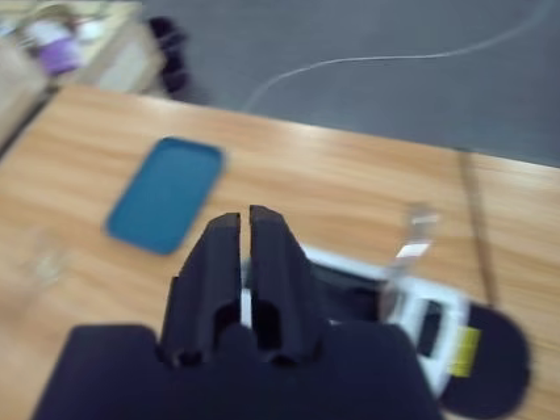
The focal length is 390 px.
[request] What is the true 3D distance from the spot at column 79, row 141 to the spot at column 137, row 42?
A: 0.77m
B: 1.66m
C: 3.57m
[reply] A
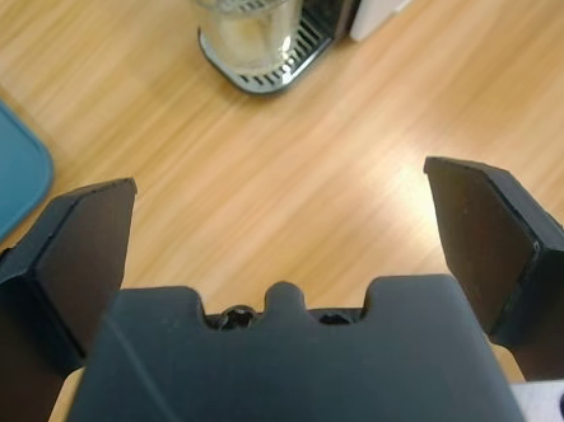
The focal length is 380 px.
[request] What is the true 3D distance from the spot at column 278, row 132 to the spot at column 229, row 259?
A: 0.05m
B: 0.11m
[reply] B
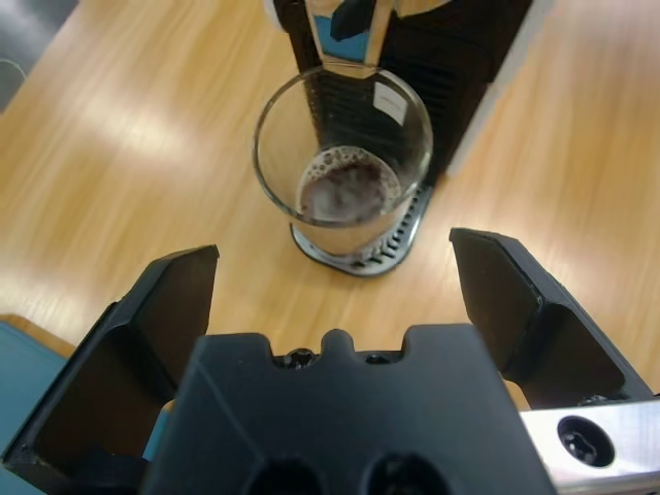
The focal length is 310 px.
[request] What is the true 3D distance from the spot at column 114, row 263 to the spot at column 145, row 108?
A: 0.06m
B: 0.14m
C: 0.09m
D: 0.20m
[reply] B
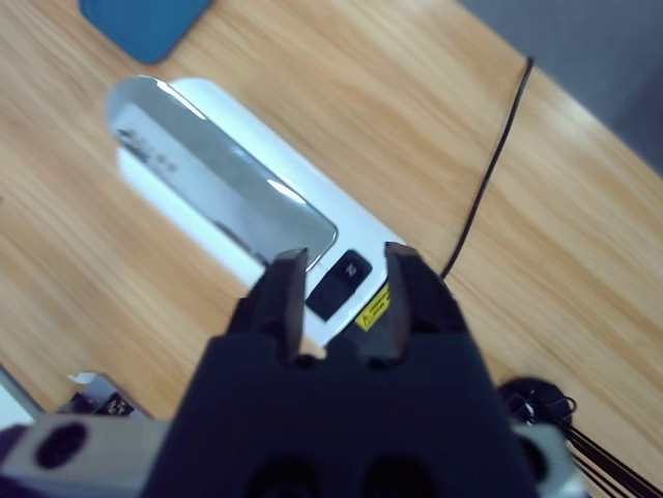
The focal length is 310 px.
[request] What is the true 3D distance from the spot at column 9, row 403 to the spot at column 510, row 208?
A: 0.39m
B: 0.20m
C: 1.50m
D: 0.76m
[reply] D
